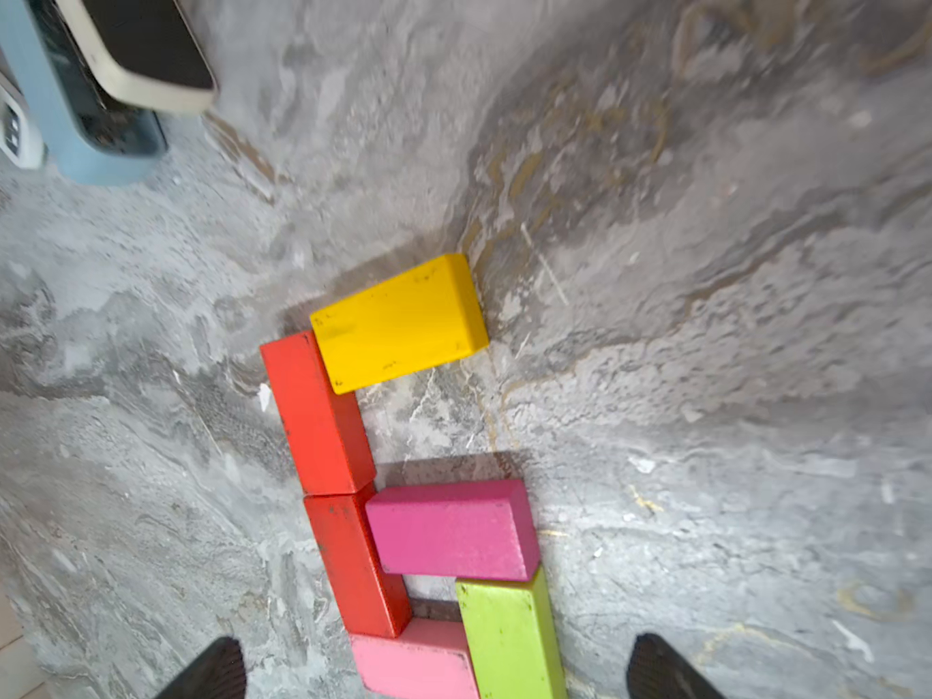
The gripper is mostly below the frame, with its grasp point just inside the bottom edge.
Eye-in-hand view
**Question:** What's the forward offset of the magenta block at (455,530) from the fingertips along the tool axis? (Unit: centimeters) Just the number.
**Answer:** 6.3

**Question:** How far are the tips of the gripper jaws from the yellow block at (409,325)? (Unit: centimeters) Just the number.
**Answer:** 9.1

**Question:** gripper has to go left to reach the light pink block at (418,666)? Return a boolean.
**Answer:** true

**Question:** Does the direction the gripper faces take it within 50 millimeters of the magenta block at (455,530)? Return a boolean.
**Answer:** true

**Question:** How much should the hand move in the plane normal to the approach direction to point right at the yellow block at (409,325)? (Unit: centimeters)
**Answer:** left: 1.2 / up: 4.4

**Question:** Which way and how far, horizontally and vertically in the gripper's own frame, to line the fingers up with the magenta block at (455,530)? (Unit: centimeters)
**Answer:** right: 0.4 / down: 2.0

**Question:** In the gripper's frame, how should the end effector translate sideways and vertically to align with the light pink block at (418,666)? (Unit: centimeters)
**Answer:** left: 1.0 / down: 8.5

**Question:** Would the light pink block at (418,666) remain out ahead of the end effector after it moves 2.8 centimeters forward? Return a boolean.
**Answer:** true

